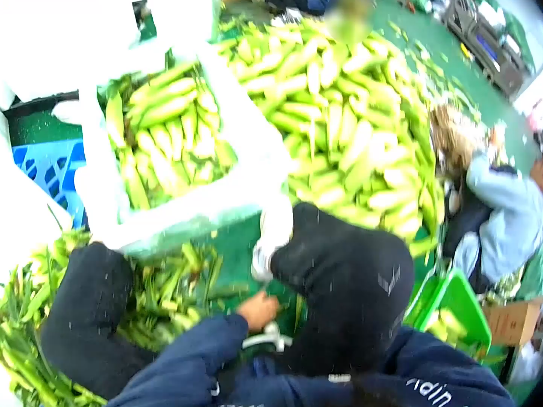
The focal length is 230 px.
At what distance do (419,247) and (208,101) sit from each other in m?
1.055

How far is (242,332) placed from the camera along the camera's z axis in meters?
0.443

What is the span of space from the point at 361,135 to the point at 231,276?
61.7cm

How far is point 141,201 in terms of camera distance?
1.944 feet

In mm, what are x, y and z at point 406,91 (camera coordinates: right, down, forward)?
(596, -457, 780)

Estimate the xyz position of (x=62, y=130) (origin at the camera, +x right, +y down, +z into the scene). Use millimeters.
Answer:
(-961, -339, 707)

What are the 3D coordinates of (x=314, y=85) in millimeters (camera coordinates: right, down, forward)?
(166, -421, 747)

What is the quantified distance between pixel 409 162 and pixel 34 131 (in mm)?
1805

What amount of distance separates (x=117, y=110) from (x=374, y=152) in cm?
84.2

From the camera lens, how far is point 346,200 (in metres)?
0.750

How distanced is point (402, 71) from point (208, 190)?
933 millimetres

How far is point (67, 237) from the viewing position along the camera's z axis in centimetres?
47.1

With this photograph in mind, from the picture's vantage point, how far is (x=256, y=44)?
100.3 cm

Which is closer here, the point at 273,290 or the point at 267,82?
the point at 273,290

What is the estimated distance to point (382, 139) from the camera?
2.355 feet

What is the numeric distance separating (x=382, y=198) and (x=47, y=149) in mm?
1231

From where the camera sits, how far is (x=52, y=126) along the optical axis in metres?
0.703

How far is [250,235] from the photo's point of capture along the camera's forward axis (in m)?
0.778

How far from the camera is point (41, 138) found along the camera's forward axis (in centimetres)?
68.8
